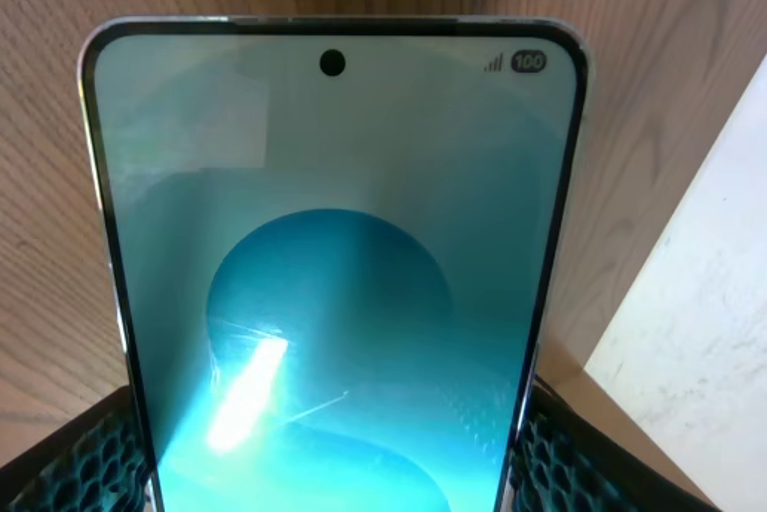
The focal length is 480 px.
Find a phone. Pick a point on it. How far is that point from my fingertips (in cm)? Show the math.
Where the fingertips would meet: pixel (316, 416), depth ≈ 9.5 cm
Phone: pixel (333, 153), depth ≈ 6.8 cm
Forward = object depth − fingertip depth = 6.8 − 9.5 = -2.7 cm
Right of the fingertips ≈ 0.3 cm
Down from the fingertips ≈ -4.7 cm
Straight-line distance = √(forward² + right² + down²) = √((-2.7)² + 0.3² + (-4.7)²) = 5.4 cm
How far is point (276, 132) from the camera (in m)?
0.067
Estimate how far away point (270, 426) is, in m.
0.086
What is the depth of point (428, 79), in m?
0.064
